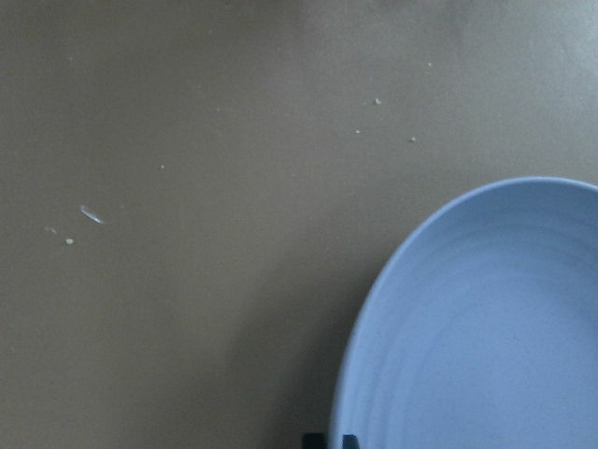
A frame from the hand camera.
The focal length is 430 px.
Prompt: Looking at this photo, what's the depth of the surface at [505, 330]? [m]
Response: Around 0.188 m

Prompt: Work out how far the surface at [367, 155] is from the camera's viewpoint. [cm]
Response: Around 18.7 cm

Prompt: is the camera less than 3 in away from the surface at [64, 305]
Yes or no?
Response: No

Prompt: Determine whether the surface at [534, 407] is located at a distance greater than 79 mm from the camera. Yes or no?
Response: Yes

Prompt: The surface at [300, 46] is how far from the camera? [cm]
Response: Around 18.4 cm

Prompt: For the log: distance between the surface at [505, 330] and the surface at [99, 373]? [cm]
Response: Around 16.1 cm

